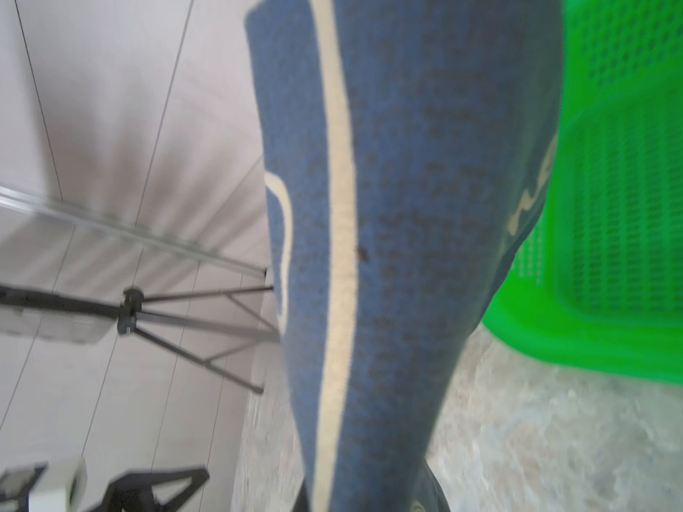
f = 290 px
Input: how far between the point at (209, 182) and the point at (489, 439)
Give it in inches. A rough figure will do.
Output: Approximately 22 inches.
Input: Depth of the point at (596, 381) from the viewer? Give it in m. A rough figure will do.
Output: Approximately 0.23 meters.
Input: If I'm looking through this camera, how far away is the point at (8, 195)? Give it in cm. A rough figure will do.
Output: Approximately 63 centimeters.
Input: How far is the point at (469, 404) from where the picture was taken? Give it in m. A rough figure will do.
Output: Approximately 0.30 meters.
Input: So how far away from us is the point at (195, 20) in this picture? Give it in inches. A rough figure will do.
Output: Approximately 12 inches.
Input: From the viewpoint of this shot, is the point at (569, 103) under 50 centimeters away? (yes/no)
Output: Yes.
